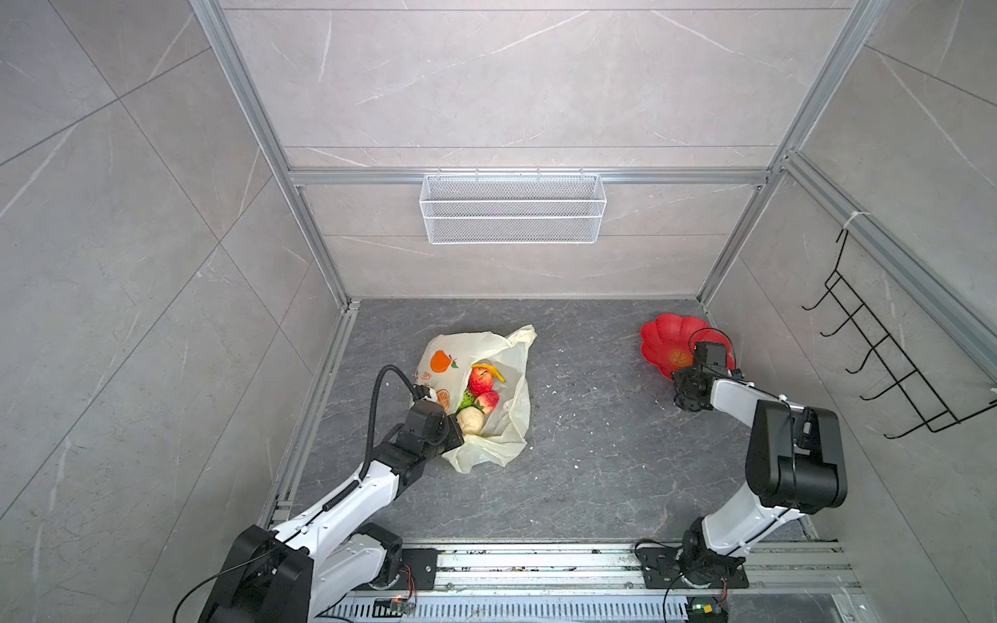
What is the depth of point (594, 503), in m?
0.835
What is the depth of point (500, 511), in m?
0.824
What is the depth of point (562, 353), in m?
1.095
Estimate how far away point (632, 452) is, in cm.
90.9
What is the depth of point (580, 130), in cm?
86.0
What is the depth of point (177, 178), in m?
0.642
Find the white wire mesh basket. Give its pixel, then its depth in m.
(456, 212), 0.900 m
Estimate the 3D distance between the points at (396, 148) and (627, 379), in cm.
82.9
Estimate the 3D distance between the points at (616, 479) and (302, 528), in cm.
65.5
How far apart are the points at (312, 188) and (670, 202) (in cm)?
93.6
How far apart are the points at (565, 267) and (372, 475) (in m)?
0.829
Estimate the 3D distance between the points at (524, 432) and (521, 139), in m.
0.683
